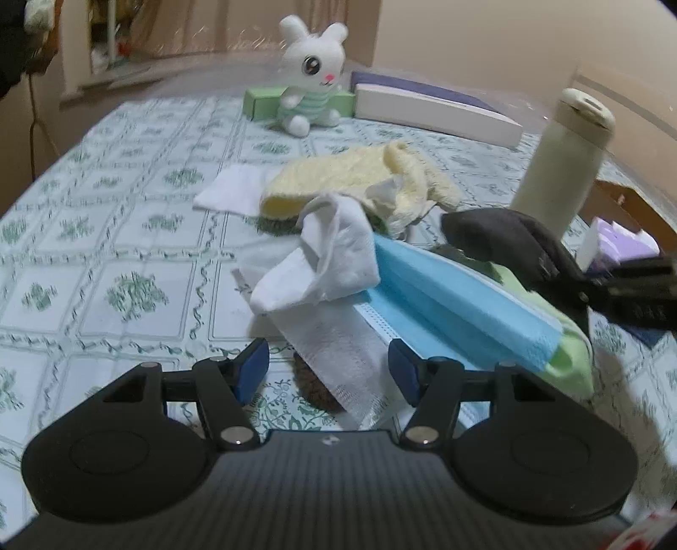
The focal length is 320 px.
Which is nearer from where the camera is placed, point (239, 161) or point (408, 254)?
point (408, 254)

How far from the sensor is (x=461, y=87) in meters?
1.12

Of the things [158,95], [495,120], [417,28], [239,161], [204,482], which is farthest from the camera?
[417,28]

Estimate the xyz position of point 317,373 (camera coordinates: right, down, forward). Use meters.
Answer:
(-0.006, 0.053, 0.152)

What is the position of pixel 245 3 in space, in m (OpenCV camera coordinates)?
(-0.512, -1.596, 1.353)

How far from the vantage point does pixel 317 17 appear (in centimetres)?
147.3

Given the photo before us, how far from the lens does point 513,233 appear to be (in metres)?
0.19

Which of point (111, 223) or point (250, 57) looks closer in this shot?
point (111, 223)

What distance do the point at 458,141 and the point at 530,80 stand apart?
1.33 m

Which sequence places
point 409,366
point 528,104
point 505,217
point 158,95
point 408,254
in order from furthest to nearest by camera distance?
point 528,104 > point 158,95 > point 505,217 > point 408,254 > point 409,366

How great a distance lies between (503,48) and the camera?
1.10 meters

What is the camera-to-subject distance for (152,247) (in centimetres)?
22.7

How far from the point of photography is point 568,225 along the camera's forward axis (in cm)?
24.0

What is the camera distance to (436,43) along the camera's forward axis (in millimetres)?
1091

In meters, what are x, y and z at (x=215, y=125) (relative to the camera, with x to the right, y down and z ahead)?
(-0.181, -0.225, 0.440)

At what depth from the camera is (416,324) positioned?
163mm

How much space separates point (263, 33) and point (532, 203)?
1982 millimetres

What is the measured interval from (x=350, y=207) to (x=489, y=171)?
38.0 cm

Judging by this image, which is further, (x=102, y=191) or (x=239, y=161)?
(x=239, y=161)

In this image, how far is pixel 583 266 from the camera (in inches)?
9.74

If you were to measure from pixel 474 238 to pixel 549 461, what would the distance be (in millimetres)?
179

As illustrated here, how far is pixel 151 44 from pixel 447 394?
228.7 cm

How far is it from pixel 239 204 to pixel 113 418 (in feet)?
0.81
